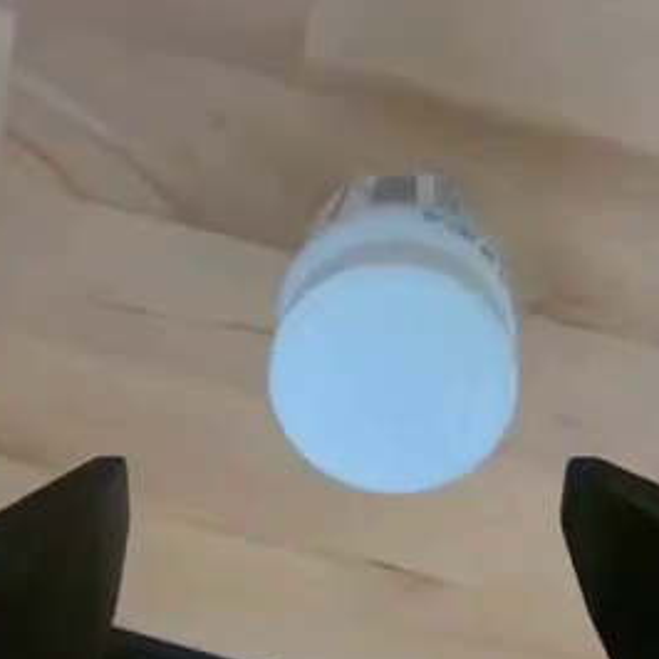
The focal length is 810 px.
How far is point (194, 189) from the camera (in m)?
0.228
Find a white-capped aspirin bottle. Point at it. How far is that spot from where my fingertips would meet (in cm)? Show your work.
Where the fingertips would meet: at (353, 487), depth ≈ 10.9 cm
White-capped aspirin bottle: at (395, 362), depth ≈ 13.9 cm
Forward = object depth - fingertip depth = 13.9 - 10.9 = 3.0 cm
Right of the fingertips ≈ 1.0 cm
Down from the fingertips ≈ -1.6 cm
Total distance = sqrt(forward^2 + right^2 + down^2) = sqrt(3.0^2 + 1.0^2 + (-1.6)^2) = 3.5 cm
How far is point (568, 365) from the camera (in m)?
0.229
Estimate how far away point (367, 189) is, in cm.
19.8
